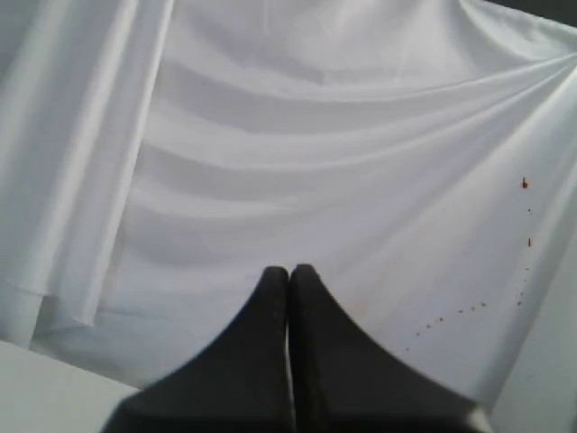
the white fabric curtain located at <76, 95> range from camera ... 752 mm.
